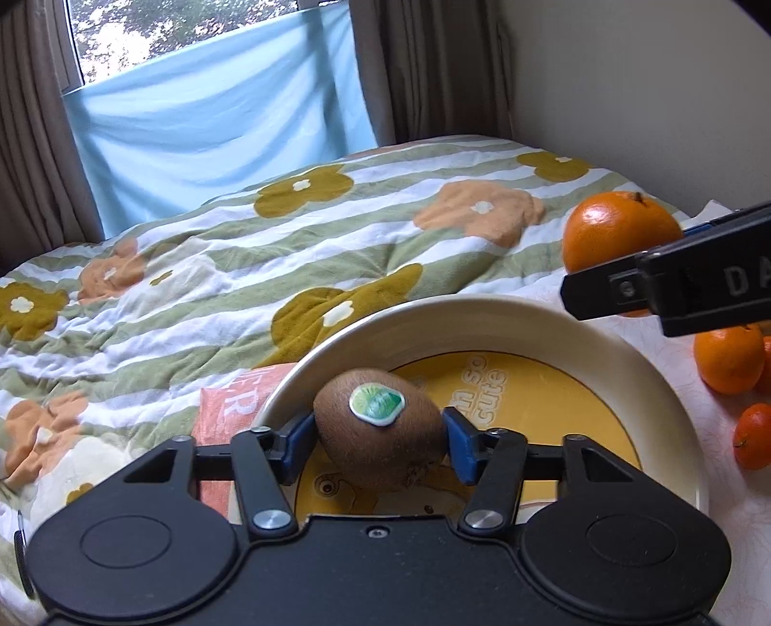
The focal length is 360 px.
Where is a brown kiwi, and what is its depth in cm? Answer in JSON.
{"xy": [392, 457], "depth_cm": 12.0}
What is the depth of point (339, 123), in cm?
125.1
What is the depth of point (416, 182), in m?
0.831
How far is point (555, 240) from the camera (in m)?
0.618
